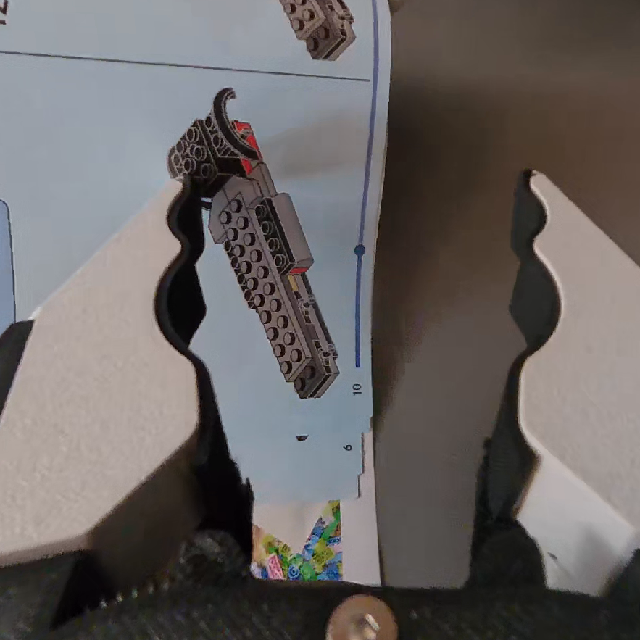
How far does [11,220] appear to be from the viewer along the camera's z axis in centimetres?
14.8

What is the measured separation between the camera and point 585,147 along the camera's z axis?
0.659 feet

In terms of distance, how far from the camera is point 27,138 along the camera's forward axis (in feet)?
0.460

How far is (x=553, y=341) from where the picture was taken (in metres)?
0.084

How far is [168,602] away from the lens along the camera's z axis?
5.8 cm

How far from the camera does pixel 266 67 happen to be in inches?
5.54

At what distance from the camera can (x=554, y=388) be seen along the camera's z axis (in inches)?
3.07

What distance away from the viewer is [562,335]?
84mm

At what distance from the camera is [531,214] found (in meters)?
0.114
